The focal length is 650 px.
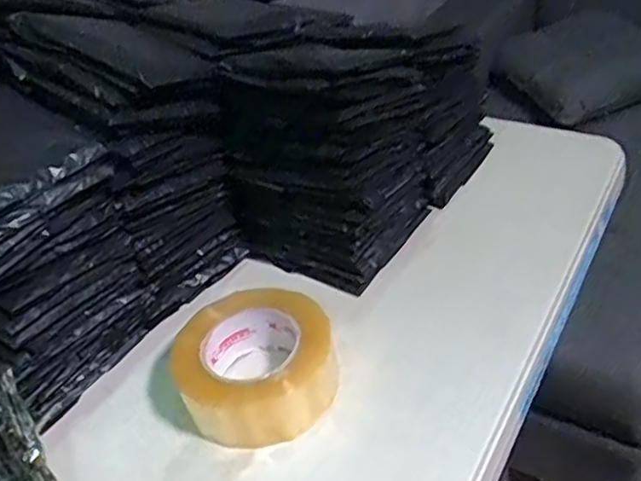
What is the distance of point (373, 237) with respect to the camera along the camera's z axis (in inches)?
24.47

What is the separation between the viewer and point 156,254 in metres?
0.599

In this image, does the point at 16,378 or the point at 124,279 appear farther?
the point at 124,279

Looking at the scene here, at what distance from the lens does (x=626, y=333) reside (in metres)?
0.958

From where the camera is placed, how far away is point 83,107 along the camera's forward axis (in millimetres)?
512

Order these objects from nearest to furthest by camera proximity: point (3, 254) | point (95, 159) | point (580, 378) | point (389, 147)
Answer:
point (3, 254) → point (95, 159) → point (389, 147) → point (580, 378)

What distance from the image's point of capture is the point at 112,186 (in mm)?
529

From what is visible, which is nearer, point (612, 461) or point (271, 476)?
point (271, 476)

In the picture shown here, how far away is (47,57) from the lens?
1.711 ft

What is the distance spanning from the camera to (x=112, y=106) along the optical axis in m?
0.504

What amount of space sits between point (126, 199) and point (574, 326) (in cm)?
71.7

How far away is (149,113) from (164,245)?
0.425 feet

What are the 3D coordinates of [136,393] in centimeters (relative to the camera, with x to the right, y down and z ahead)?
(-16.0, 13.3, 56.4)

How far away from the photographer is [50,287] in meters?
0.497

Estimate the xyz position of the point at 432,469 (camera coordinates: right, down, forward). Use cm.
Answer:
(8.1, 16.6, 46.7)

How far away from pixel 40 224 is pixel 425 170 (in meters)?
0.381

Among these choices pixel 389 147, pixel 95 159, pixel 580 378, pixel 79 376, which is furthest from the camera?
pixel 580 378

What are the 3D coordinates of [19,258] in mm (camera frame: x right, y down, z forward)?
(-216, 13, 467)

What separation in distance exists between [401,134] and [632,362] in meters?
0.586

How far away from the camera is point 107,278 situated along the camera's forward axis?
1.818ft

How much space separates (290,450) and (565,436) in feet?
2.351

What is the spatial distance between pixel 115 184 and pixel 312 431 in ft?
0.833

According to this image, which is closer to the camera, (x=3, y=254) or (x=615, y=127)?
(x=3, y=254)
